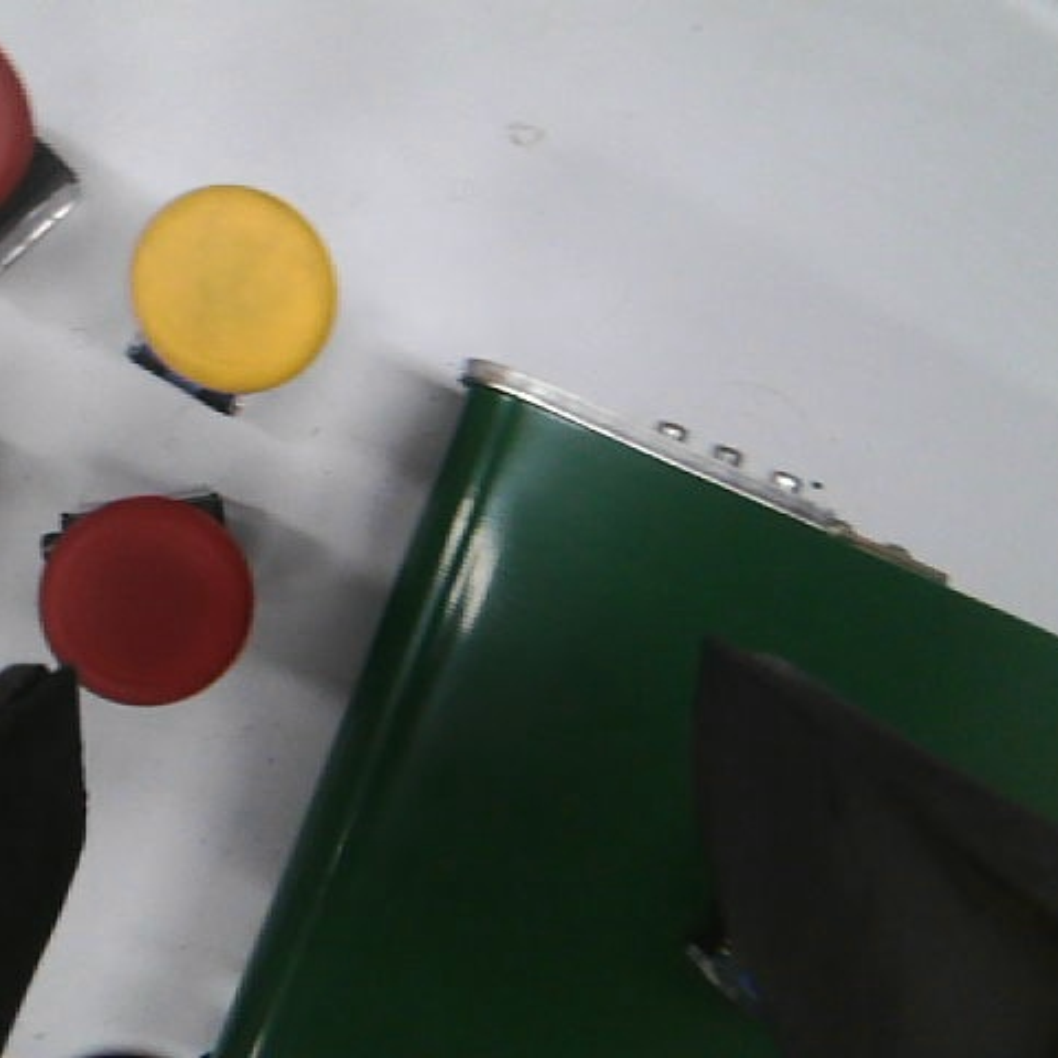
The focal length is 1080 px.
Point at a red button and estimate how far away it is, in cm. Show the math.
Position in the image: (148, 585)
Endpoints: (40, 600), (252, 600)
Span in the image = 252 - 40 = 212 px
True span ~ 3.7 cm
Distance = focal length * true span / span in the image = 1080 * 3.7 / 212 = 18.8 cm
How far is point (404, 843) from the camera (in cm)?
21.3
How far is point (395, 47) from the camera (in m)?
0.276
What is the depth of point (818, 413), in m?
0.303
